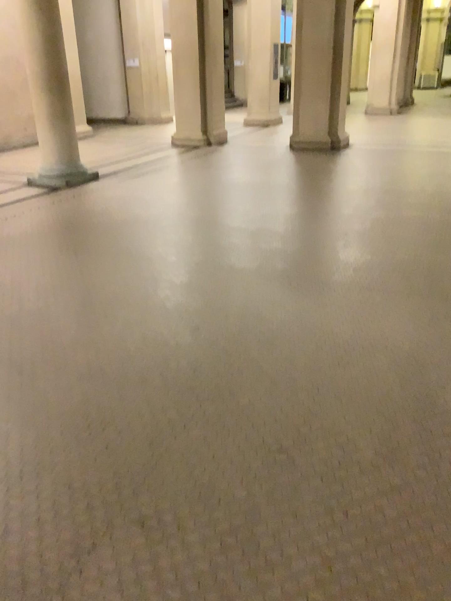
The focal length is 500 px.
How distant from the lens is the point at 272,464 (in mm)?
1999

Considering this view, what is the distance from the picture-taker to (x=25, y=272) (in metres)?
4.12

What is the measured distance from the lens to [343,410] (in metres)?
2.31

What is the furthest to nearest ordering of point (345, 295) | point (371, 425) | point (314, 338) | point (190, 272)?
point (190, 272) > point (345, 295) > point (314, 338) > point (371, 425)

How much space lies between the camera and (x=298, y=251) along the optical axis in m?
4.44

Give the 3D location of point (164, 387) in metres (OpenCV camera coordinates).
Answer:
(-0.30, 0.47, 2.51)

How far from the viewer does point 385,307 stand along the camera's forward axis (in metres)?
3.33

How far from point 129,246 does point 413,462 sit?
3326 mm

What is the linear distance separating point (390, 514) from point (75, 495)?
115cm

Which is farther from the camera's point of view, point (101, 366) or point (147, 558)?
point (101, 366)

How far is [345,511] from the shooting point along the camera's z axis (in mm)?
1773

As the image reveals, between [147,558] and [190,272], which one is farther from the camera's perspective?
[190,272]

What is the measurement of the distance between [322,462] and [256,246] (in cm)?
281

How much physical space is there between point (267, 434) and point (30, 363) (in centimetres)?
141

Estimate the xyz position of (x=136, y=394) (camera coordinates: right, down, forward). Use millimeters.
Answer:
(-435, 496, 2461)

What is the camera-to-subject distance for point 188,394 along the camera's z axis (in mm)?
2451

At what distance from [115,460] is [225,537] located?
60cm

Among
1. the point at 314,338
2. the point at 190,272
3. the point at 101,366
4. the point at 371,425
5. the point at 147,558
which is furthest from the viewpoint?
the point at 190,272

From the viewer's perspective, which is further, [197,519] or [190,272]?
[190,272]

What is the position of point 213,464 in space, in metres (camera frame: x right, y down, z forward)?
(-0.04, 0.69, 2.01)

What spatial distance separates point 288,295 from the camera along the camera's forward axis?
11.6 feet

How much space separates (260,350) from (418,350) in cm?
88

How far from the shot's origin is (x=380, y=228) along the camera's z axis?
4.98 meters
